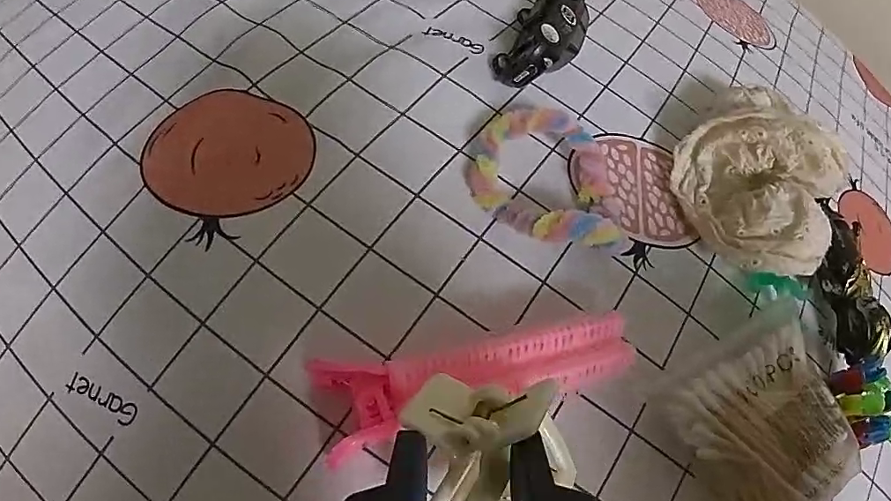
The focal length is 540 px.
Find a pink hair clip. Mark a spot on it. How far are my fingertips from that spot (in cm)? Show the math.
Where the fingertips would meet: at (460, 449), depth ≈ 13.1 cm
Pink hair clip: at (492, 365), depth ≈ 16.5 cm
Forward = object depth - fingertip depth = 16.5 - 13.1 = 3.4 cm
Right of the fingertips ≈ 1.0 cm
Down from the fingertips ≈ -1.7 cm
Total distance = √(forward² + right² + down²) = √(3.4² + 1.0² + (-1.7)²) = 3.9 cm
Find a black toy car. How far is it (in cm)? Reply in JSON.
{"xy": [545, 34], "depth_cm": 20.7}
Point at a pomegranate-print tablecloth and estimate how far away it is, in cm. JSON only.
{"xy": [113, 233], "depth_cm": 17.2}
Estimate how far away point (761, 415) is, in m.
0.17
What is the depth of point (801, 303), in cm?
23.4
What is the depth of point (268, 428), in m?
0.16
